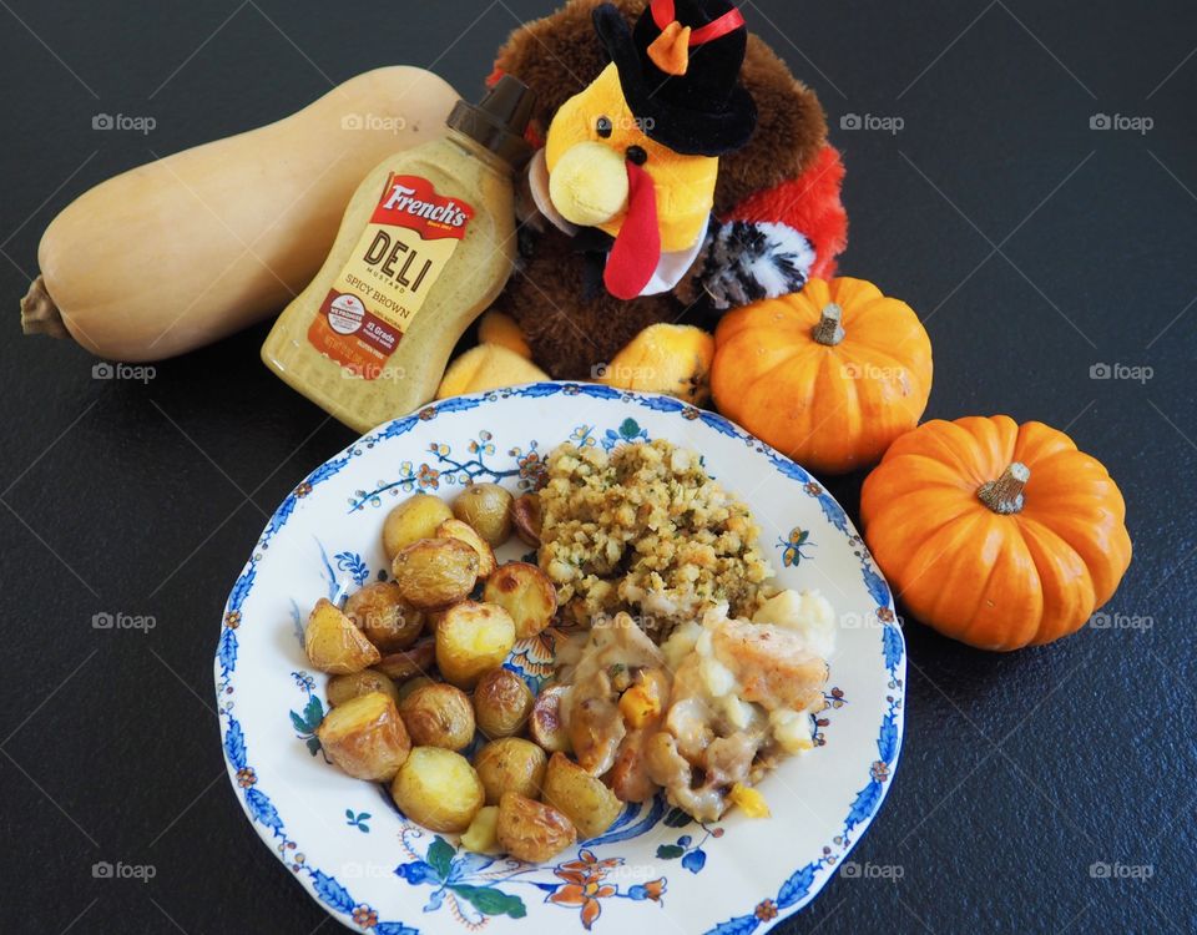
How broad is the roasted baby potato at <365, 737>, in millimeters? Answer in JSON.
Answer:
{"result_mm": 32}
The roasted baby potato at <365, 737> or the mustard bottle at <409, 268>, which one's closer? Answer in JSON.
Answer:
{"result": "roasted baby potato"}
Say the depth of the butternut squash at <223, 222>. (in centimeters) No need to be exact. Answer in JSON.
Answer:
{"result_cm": 70}
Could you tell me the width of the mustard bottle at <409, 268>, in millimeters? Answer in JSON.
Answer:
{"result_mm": 69}
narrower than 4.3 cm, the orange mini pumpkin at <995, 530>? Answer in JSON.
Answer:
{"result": false}
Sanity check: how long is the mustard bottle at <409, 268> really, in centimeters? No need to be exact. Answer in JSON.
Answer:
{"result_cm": 16}
